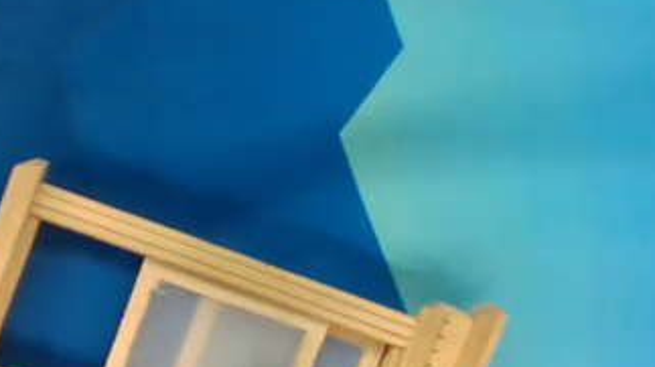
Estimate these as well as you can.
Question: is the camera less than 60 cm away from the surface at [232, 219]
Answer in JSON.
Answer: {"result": true}

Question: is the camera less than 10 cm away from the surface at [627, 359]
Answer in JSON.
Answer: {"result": false}

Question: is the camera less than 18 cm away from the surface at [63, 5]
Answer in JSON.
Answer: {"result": false}

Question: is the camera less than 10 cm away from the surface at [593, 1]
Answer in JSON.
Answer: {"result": false}

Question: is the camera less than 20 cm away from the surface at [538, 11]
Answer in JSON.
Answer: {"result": false}

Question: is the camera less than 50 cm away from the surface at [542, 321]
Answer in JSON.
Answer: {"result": true}

